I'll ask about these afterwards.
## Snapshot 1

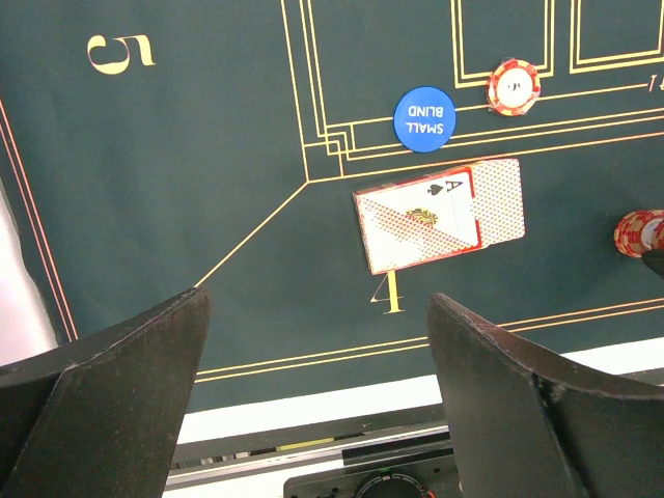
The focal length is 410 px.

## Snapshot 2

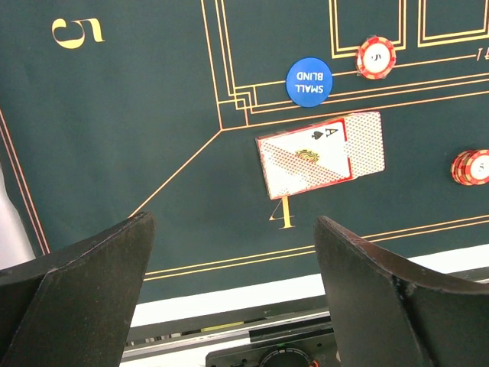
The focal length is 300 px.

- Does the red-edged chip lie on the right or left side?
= right
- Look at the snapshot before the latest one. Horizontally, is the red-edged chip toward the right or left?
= right
